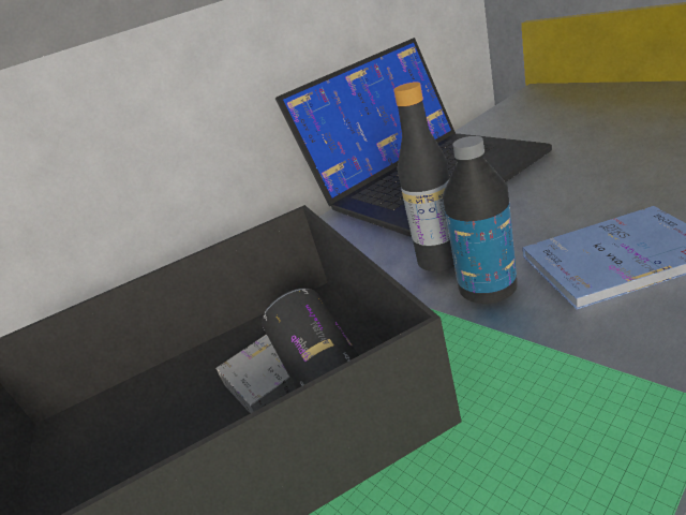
Query: Measured from the camera, is the laptop located at column 368, row 134 farther than the book located at column 612, row 256?
Result: yes
Query: Camera distance of the bottle located at column 479, row 225? Roughly is fine.
Result: 0.52 m
Query: What's the range from the camera to point column 35, row 344? Roughly is fine.
Result: 0.56 m
Query: I want to know how far point column 73, row 324 is from the camera. Roughly is fine.
Result: 0.56 m
